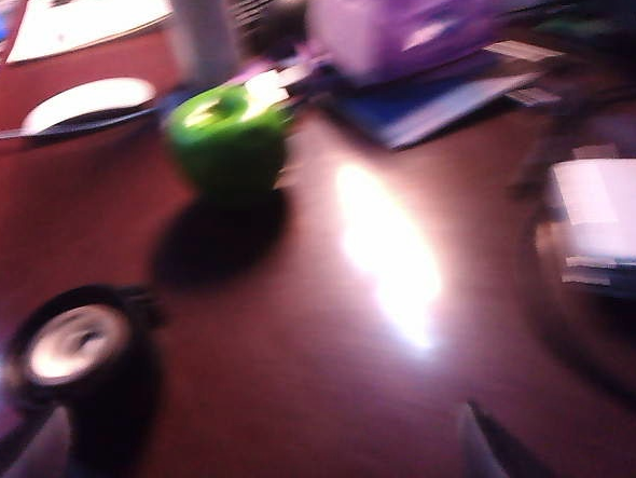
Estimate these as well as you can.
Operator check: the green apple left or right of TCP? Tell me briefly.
The answer is left.
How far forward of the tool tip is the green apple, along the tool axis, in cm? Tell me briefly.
Estimated 20.3 cm.
